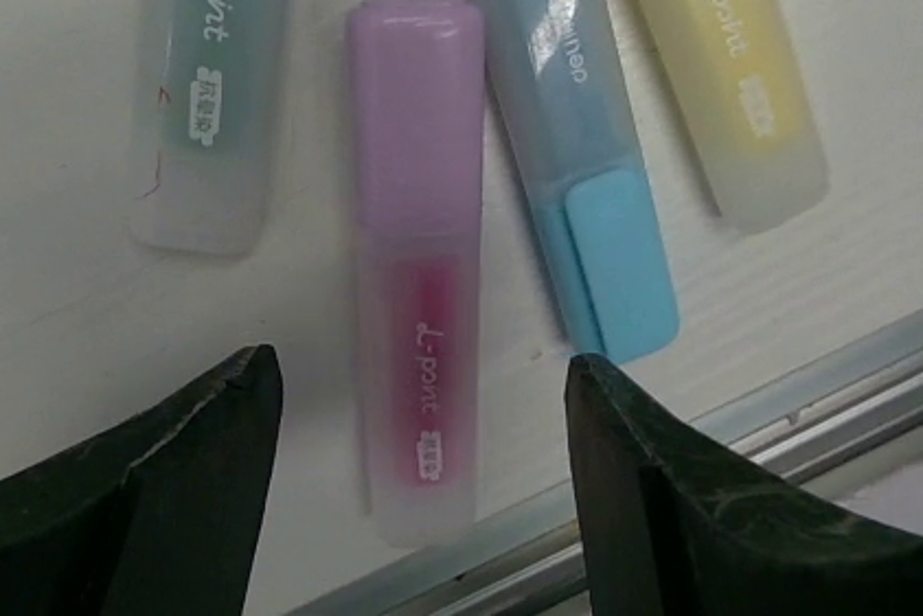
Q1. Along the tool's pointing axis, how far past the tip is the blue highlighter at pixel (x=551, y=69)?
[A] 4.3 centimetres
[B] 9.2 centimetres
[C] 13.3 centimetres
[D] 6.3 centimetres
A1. [A] 4.3 centimetres

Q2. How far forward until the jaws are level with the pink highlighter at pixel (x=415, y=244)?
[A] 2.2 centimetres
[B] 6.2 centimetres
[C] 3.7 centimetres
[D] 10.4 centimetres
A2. [A] 2.2 centimetres

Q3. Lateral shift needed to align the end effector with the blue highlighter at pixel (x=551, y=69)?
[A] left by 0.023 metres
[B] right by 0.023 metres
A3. [B] right by 0.023 metres

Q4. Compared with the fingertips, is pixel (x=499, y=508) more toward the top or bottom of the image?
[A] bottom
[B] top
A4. [A] bottom

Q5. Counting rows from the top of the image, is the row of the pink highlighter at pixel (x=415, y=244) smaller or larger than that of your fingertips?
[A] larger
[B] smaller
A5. [B] smaller

